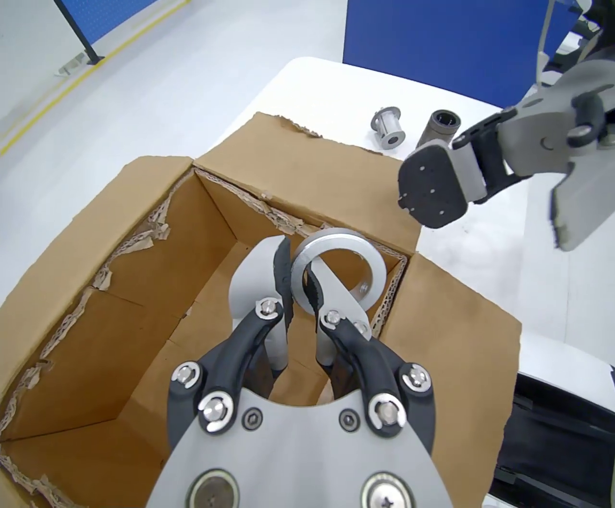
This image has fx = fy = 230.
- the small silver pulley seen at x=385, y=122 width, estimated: 1.8 in
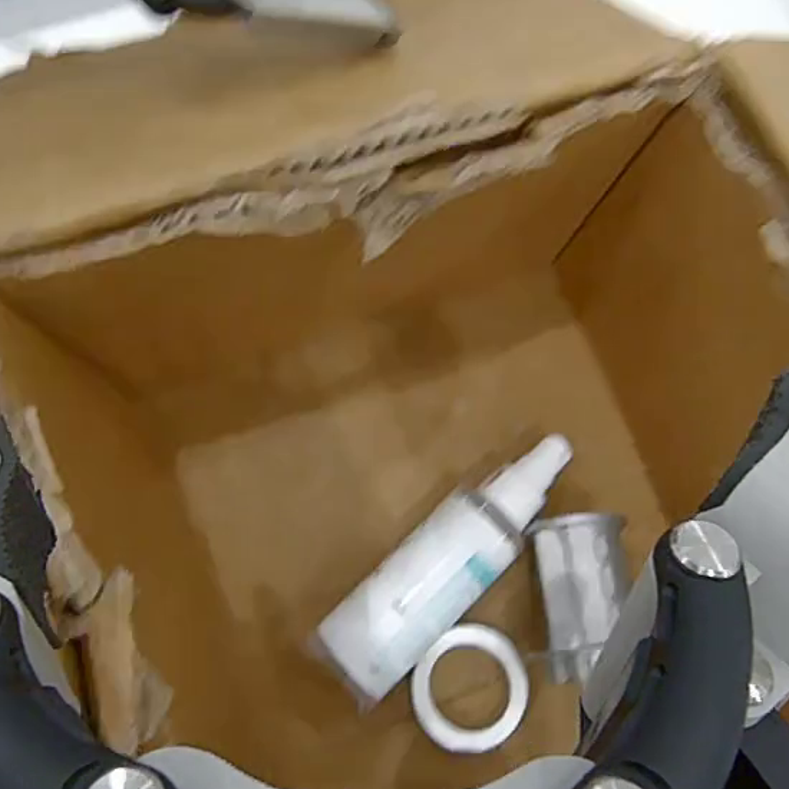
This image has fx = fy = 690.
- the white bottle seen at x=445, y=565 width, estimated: 1.5 in
